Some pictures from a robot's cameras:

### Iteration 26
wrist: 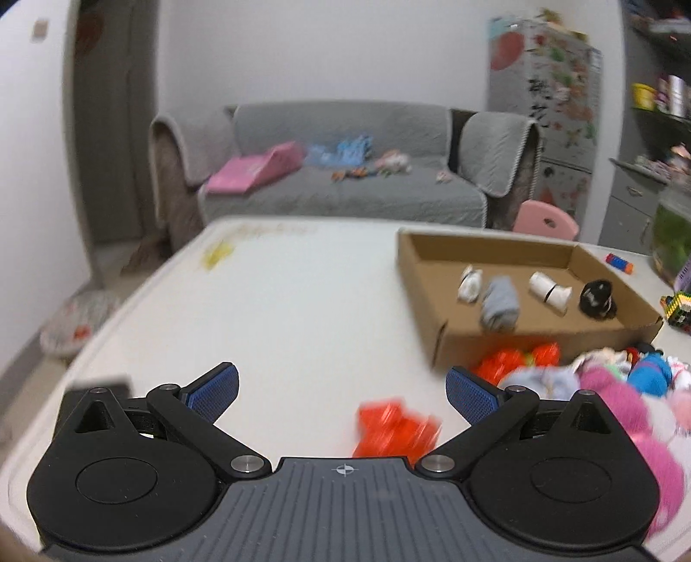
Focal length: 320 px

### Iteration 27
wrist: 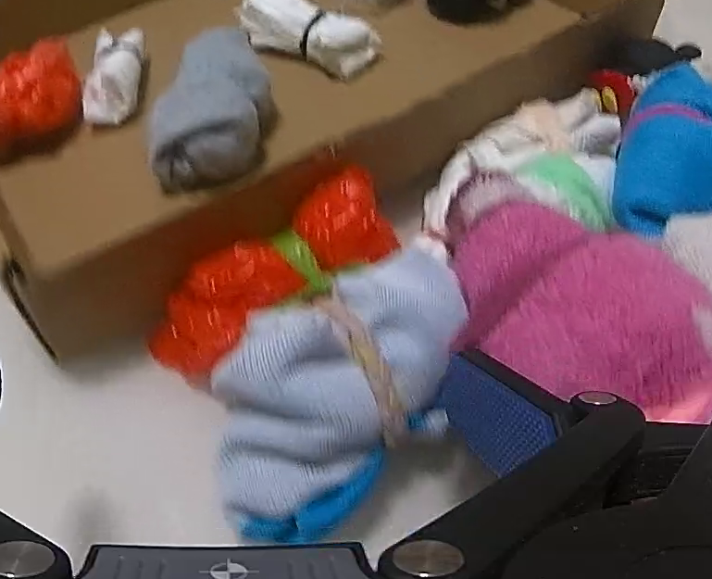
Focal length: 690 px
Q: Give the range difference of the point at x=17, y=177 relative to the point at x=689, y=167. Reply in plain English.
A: The point at x=17, y=177 is farther by 60 mm.
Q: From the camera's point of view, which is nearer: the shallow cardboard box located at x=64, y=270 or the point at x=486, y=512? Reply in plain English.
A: It's the point at x=486, y=512.
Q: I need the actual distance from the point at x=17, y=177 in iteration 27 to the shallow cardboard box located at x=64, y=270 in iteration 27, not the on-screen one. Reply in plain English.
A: That's roughly 118 mm.
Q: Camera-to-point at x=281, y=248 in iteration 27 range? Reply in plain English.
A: 210 mm.
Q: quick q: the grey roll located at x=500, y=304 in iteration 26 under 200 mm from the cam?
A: No.
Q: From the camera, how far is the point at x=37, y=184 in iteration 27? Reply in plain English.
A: Its depth is about 271 mm.
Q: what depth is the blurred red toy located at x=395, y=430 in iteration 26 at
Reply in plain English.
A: Approximately 189 mm.
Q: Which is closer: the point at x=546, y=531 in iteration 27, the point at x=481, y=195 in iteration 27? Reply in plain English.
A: That would be the point at x=546, y=531 in iteration 27.
